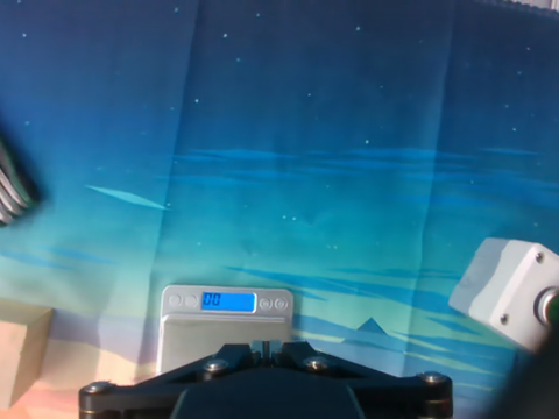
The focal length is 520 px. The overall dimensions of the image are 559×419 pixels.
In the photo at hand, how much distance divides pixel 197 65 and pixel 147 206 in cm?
12.1

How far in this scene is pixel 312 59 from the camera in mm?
438

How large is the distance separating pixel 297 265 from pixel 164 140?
0.149 metres

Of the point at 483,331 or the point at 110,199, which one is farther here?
the point at 483,331

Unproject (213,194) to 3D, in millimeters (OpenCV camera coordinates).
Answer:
(-54, -12, 428)

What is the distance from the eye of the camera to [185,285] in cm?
42.0

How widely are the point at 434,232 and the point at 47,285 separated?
12.57 inches

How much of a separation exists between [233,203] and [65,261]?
13.9 cm

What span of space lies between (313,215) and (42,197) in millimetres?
216

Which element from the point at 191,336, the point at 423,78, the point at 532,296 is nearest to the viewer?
the point at 532,296

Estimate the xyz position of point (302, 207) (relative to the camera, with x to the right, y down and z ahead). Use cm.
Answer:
(1.9, -0.1, 43.7)

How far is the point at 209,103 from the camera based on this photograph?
0.428 meters

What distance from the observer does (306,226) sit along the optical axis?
17.24 inches

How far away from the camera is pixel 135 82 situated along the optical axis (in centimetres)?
42.1

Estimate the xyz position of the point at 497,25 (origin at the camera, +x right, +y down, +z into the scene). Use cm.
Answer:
(18.9, -16.0, 45.7)

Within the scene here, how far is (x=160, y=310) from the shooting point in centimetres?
42.2

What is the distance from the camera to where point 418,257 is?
0.450m

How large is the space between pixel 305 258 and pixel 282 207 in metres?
0.047

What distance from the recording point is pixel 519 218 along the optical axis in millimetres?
460

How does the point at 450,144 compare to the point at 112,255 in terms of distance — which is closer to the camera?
the point at 112,255

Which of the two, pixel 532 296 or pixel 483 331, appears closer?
pixel 532 296

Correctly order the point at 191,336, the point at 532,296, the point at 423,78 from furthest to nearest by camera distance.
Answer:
the point at 423,78, the point at 191,336, the point at 532,296

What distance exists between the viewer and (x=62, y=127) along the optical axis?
0.413 meters
